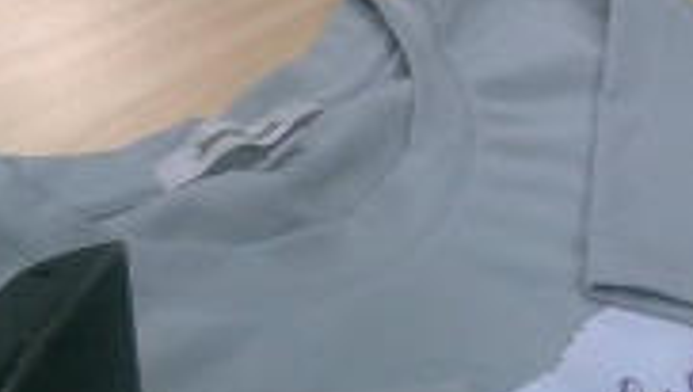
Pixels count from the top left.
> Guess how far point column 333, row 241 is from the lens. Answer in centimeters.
I'd say 23.1 cm.
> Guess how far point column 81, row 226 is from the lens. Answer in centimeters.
I'd say 21.9 cm.
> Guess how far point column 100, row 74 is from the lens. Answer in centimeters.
I'd say 27.2 cm.
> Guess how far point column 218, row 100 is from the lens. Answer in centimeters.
I'd say 26.8 cm.
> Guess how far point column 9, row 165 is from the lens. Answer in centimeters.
I'd say 22.8 cm.
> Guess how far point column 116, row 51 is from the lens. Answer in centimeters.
I'd say 28.0 cm.
